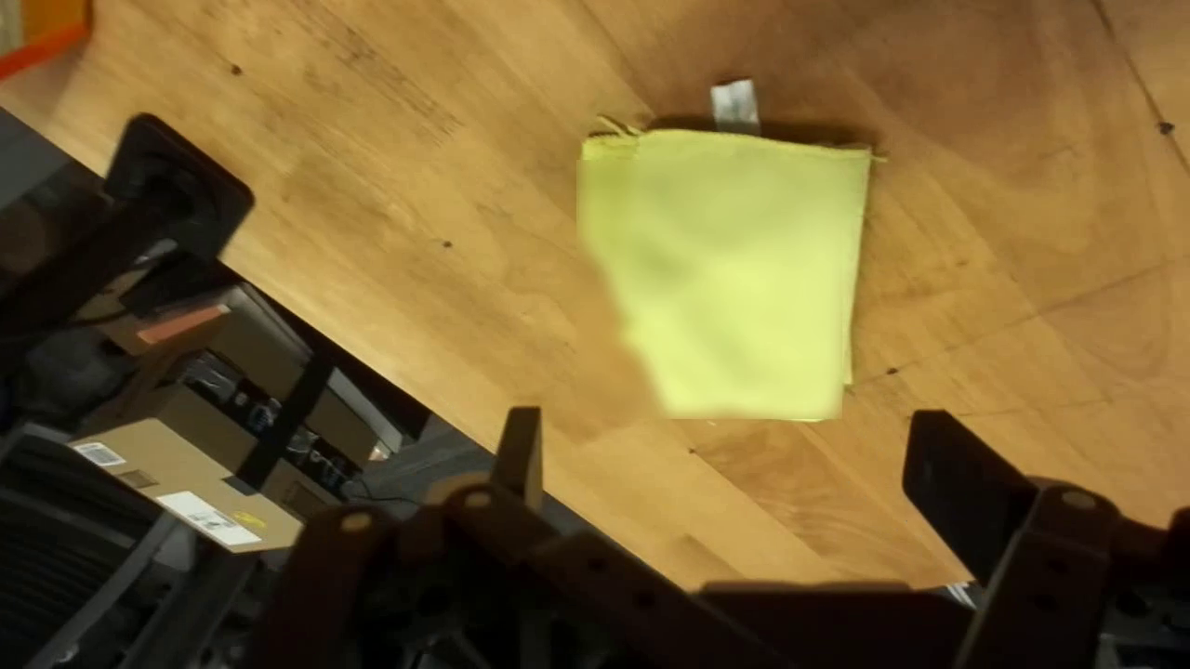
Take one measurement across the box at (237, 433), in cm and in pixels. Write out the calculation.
Actual span ≈ 31.0 cm
Opposite edges: (172, 510), (298, 363)
Apparent span = √((298 - 172)² + (510 - 363)²) = 194 px
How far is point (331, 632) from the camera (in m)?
0.085
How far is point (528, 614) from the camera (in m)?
0.095
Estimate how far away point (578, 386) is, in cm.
46.9
